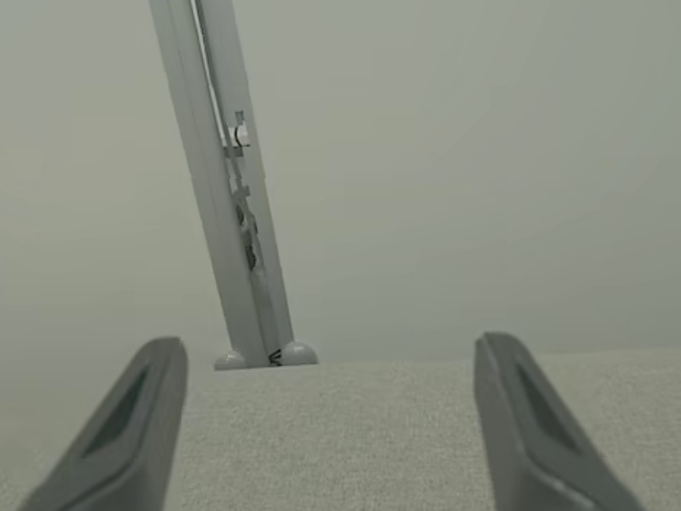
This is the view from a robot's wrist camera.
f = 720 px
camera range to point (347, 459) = 357 mm.
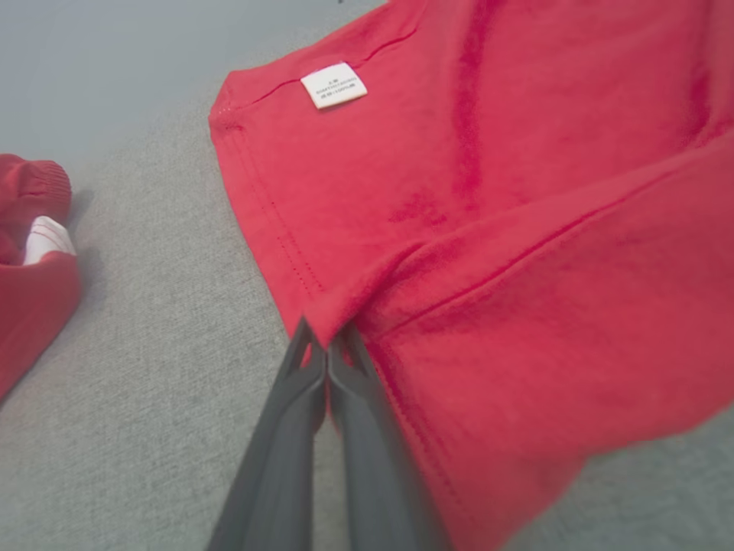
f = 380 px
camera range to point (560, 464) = 88 mm.
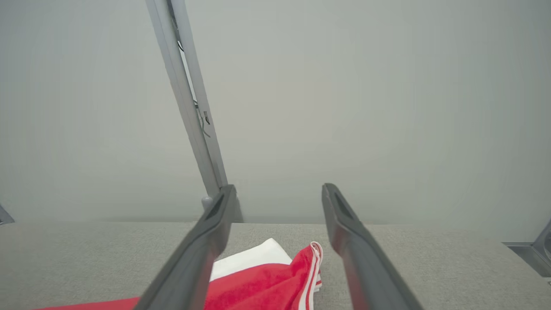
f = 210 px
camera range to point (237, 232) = 345 mm.
